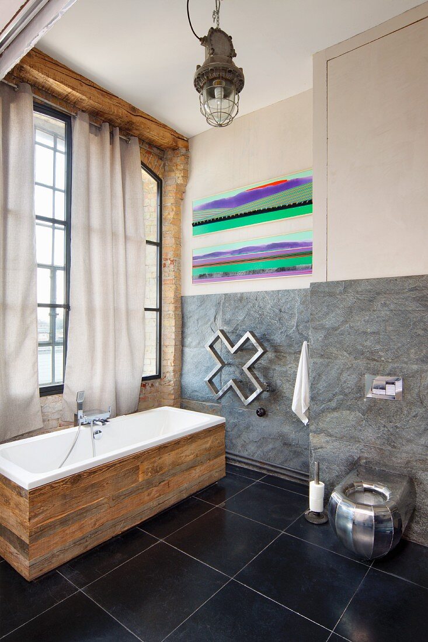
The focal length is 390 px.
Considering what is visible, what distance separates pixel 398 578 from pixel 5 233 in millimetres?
3224

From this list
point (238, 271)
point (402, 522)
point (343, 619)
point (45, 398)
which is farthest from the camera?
point (238, 271)

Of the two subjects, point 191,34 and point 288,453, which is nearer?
point 191,34

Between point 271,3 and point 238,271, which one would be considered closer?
point 271,3

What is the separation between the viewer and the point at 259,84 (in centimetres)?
313

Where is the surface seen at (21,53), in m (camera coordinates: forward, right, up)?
(1.40, -0.70, 0.97)

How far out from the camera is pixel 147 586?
1945 millimetres

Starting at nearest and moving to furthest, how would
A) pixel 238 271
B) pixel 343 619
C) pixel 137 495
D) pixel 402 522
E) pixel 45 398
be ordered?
1. pixel 343 619
2. pixel 402 522
3. pixel 137 495
4. pixel 45 398
5. pixel 238 271

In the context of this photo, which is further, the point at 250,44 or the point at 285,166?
the point at 285,166

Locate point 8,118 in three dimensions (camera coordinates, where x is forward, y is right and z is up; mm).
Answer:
(2754, -1468, 1449)

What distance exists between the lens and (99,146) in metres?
3.34

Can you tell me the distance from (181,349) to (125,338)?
735mm

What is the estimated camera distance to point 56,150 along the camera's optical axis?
3.19 meters

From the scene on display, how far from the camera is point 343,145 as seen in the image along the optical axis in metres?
2.63

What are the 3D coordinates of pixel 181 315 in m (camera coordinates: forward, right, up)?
(4.07, -0.34, 0.06)

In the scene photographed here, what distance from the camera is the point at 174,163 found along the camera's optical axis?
404 cm

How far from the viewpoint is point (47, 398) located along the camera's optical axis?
306cm

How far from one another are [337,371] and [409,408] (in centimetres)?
49

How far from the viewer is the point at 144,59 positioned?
2859mm

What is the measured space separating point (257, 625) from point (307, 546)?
0.71 m

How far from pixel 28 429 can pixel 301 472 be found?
84.2 inches

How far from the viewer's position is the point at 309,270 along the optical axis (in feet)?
10.4

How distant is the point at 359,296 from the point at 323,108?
4.48 feet
